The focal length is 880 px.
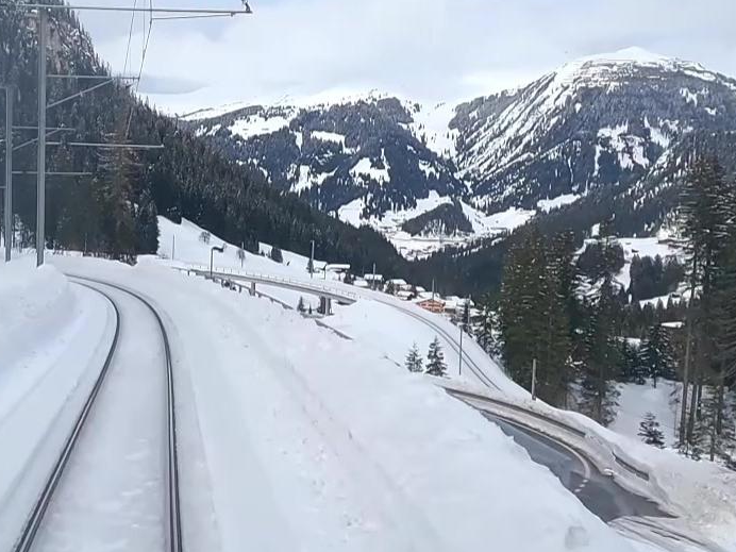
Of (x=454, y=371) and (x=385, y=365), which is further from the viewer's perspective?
(x=454, y=371)

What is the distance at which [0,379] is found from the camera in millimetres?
13860

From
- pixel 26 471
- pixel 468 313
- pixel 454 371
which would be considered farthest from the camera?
pixel 468 313

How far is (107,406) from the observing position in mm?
13098

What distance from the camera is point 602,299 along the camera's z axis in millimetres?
72707

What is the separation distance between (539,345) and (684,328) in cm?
771

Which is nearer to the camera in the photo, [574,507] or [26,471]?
[574,507]

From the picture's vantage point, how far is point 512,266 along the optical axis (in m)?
59.9

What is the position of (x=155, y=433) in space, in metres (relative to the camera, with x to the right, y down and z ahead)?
(-2.82, 2.09, 11.48)

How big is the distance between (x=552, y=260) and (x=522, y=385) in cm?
871

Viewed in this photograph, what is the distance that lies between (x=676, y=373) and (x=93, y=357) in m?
56.8

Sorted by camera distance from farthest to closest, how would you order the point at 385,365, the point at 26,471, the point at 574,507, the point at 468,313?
the point at 468,313
the point at 385,365
the point at 26,471
the point at 574,507

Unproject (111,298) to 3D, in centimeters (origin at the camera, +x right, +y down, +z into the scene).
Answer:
(-1023, 92, 3409)

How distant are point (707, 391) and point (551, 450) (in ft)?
139

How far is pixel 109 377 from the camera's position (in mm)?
15920

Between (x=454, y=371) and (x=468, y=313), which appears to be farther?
(x=468, y=313)

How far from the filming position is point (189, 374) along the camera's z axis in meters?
16.8

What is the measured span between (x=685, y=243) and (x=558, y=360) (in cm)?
882

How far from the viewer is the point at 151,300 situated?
34.5 metres

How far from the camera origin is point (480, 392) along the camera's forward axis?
1190 inches

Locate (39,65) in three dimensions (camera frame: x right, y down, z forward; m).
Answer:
(-11.76, -7.60, 29.98)

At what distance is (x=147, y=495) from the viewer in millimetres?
8677

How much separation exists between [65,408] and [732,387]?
4907 cm
